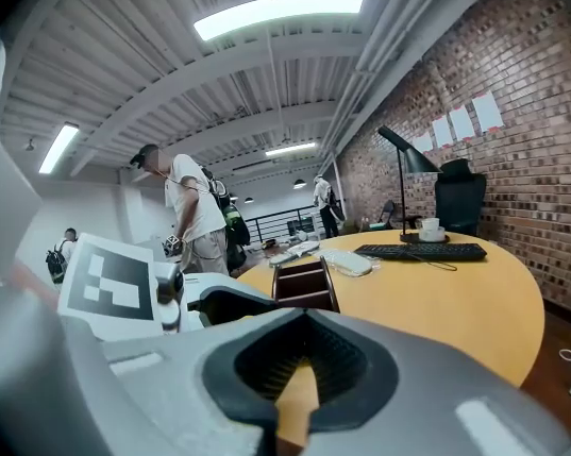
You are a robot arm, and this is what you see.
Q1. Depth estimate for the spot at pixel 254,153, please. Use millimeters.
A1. 4441

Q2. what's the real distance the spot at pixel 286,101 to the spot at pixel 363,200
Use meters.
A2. 2.732

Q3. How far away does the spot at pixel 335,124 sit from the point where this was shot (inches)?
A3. 120.0

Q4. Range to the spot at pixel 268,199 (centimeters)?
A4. 478.3

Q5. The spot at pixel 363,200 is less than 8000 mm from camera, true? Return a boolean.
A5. true

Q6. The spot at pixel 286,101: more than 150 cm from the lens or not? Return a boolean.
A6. true

